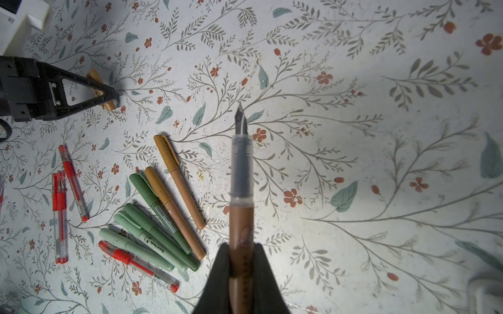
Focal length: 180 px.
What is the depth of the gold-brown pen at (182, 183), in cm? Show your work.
True size ≈ 13.4 cm
Edges: (159, 134), (203, 228)
Size in pixels = √((203 - 159)² + (228 - 134)²) = 104 px
Depth = focal length × true size / size in pixels = 180 × 13.4 / 104 = 23.2 cm
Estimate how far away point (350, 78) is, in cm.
18.3
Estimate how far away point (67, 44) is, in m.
0.370
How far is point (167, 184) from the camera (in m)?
0.250
